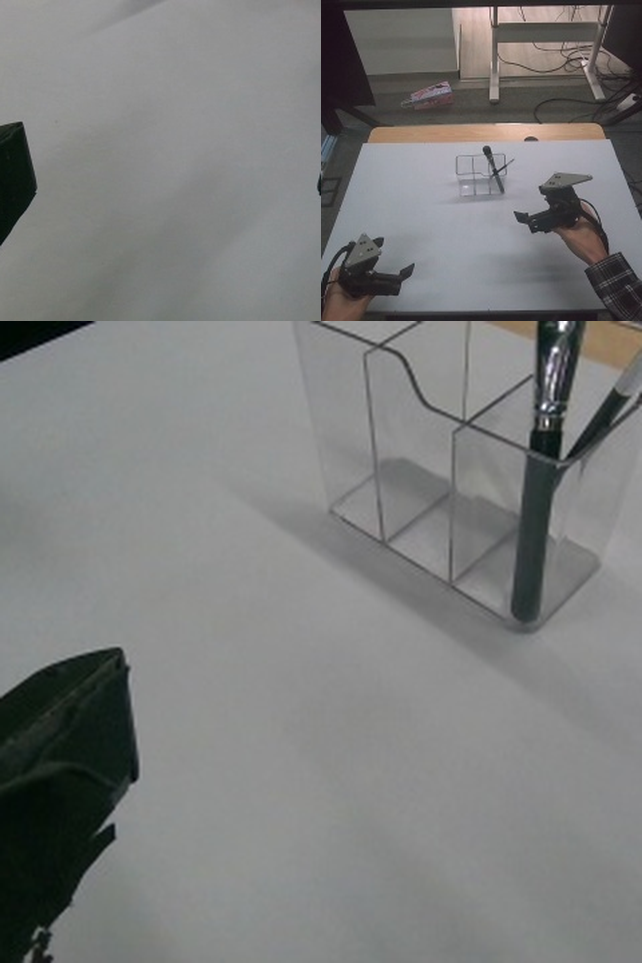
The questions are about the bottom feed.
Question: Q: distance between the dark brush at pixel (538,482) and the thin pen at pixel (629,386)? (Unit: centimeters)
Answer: Estimated: 4.1 cm.

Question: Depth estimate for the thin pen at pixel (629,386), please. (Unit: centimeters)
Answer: About 17.3 cm from the camera.

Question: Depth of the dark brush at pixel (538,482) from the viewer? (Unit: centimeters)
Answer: I'd say 17.8 cm.

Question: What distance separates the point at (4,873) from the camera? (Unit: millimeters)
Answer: About 62 mm.

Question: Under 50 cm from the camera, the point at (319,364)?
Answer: yes

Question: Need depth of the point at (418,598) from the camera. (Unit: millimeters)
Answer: Around 258 mm.

